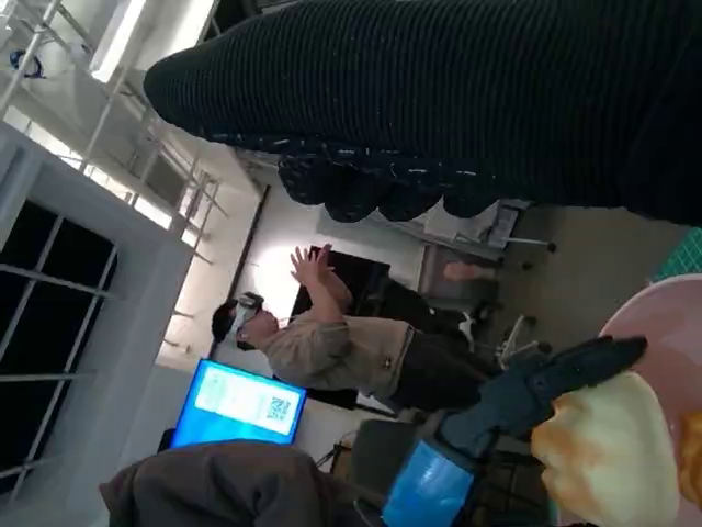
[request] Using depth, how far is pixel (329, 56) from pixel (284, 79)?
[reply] 1.1 centimetres
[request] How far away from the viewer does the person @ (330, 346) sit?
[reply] 130.9 centimetres
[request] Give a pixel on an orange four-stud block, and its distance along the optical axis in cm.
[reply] no orange four-stud block in view
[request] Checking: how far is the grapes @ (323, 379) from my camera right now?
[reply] not visible
